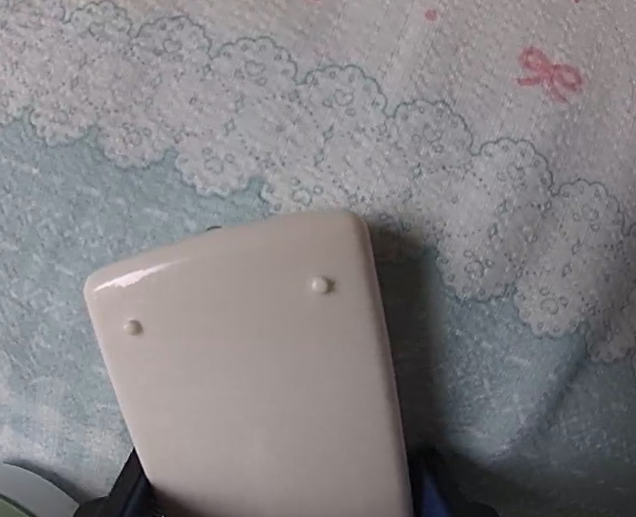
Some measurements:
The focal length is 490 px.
<question>What's the range from the camera to the spot at pixel (499, 500) in inches?</question>
<answer>About 4.4 inches</answer>
<question>How far do you reckon the spot at pixel (434, 277) is from the spot at pixel (499, 500) in inches?</question>
<answer>About 2.5 inches</answer>
<question>Could you check which is nearer to the camera, the spot at pixel (182, 340) or the spot at pixel (81, 395)?</question>
<answer>The spot at pixel (182, 340)</answer>
